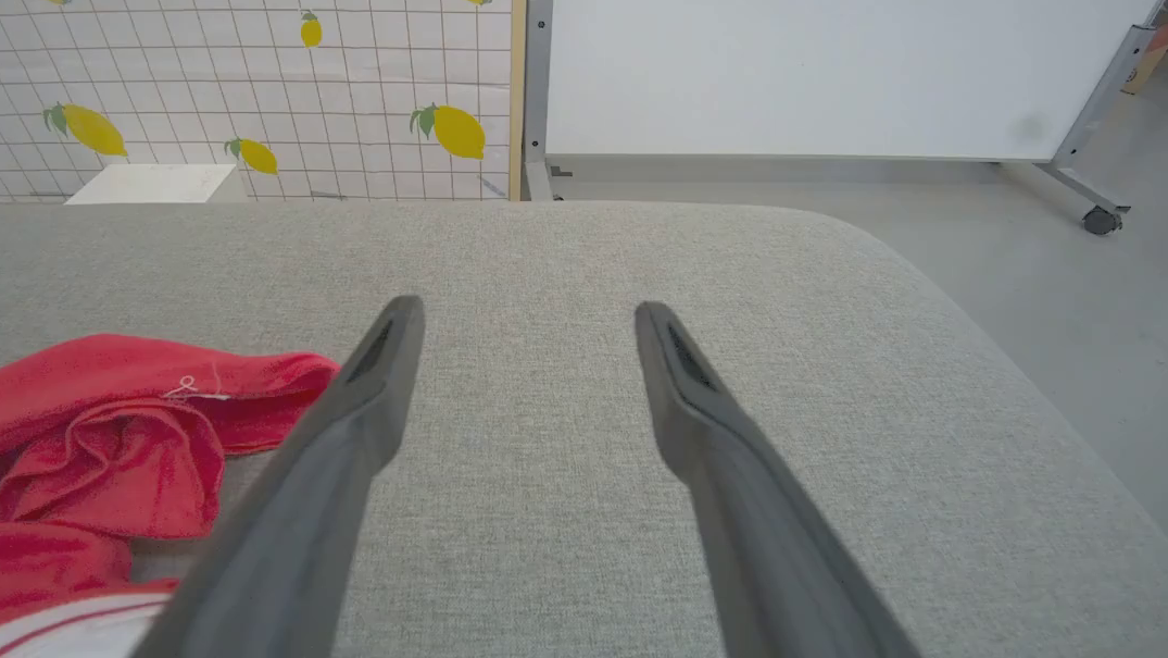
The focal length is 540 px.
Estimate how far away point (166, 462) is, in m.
0.20
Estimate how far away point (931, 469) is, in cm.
23.3
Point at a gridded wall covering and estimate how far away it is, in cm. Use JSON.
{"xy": [82, 23], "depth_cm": 74.6}
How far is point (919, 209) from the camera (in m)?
1.11
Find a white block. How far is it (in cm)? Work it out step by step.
Location: (130, 183)
Edge pixels: (86, 184), (242, 183)
Span in the image = √((242 − 86)² + (184 − 183)²) = 156 px
Physical span ≈ 24.3 cm
Distance from the camera = focal length × physical span / span in the image = 540 × 24.3 / 156 = 84.1 cm
